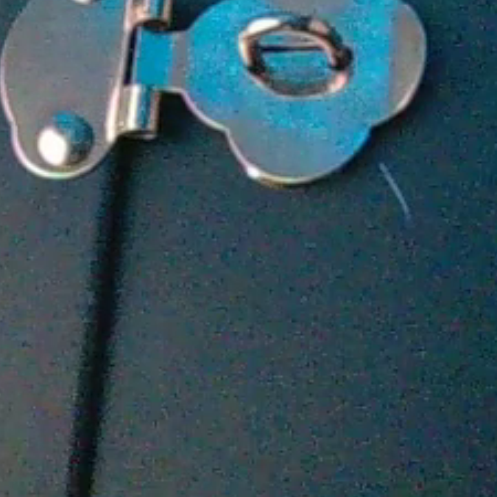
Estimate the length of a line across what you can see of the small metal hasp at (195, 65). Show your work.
Real size: about 3.8 cm
Edges: (1, 65), (423, 65)
Apparent size = 423 - 1 = 422 px
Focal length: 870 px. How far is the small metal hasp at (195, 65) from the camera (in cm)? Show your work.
Distance from the camera = focal length * real size / apparent size = 870 * 3.8 / 422 = 7.8 cm
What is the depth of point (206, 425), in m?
0.070
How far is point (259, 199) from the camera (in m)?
0.074
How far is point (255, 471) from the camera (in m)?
0.068
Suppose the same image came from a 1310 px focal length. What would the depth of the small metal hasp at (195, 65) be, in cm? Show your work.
Distance from the camera = focal length * real size / apparent size = 1310 * 3.8 / 422 = 11.8 cm
